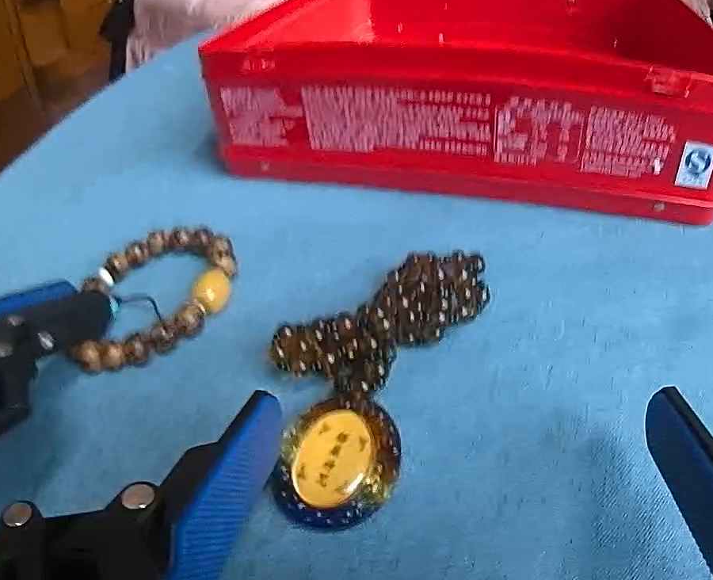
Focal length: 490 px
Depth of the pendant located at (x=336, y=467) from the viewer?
~11.9 cm
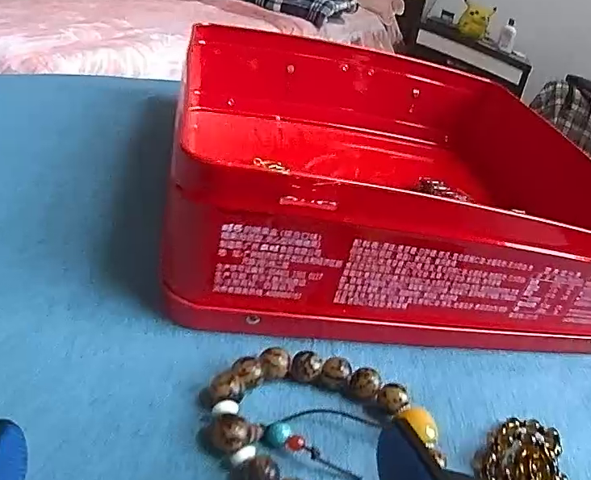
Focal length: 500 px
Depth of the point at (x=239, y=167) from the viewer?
~14.1 cm
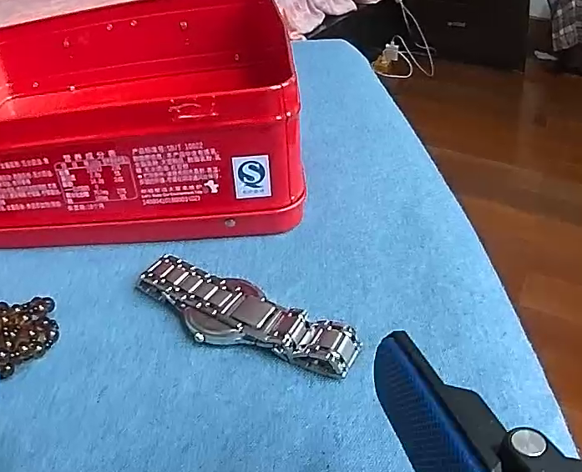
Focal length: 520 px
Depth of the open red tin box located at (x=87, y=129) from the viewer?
~18.6 cm
